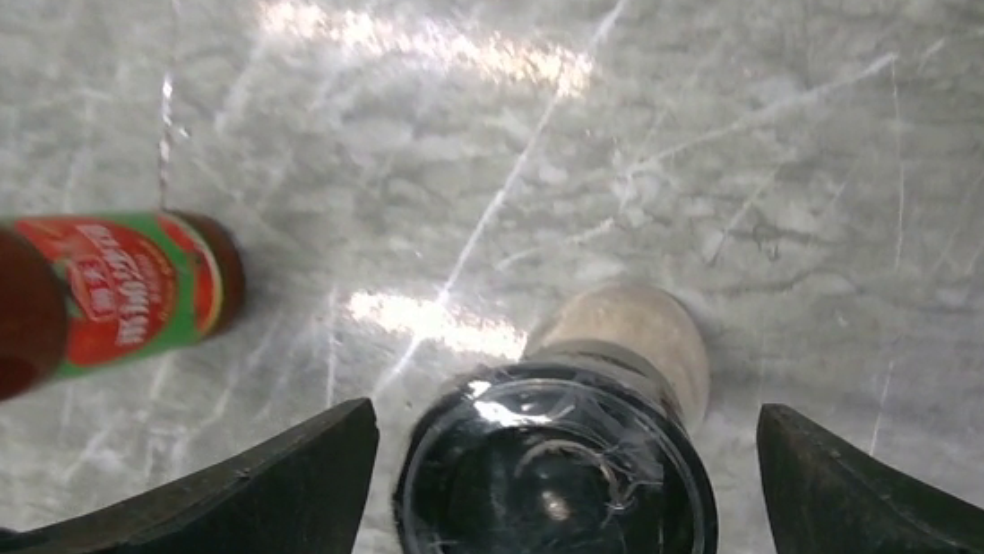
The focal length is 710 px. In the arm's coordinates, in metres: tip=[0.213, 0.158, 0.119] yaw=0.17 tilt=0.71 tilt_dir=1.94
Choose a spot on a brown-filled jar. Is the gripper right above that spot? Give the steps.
Brown-filled jar: at (110, 289)
Going straight down, the gripper lands at: (561, 419)
Error right in the image: about -0.150 m
Error up in the image: about 0.021 m
Image right, in the arm's axes = (cos(yaw), sin(yaw)) = (cos(0.17), sin(0.17)) = (0.986, 0.169)
Image up, in the arm's axes = (-sin(yaw), cos(yaw)) = (-0.169, 0.986)
Move = error right * image right + error up * image up = -0.150 * (0.986, 0.169) + 0.021 * (-0.169, 0.986) = (-0.151, -0.005) m
Goal = tip + move = (0.213, 0.158) + (-0.151, -0.005) = (0.062, 0.153) m
Distance to move = sqrt((-0.151)^2 + (-0.005)^2) = 0.151 m
Lined up (within 0.02 m)? 0.151 >= 0.02, so no
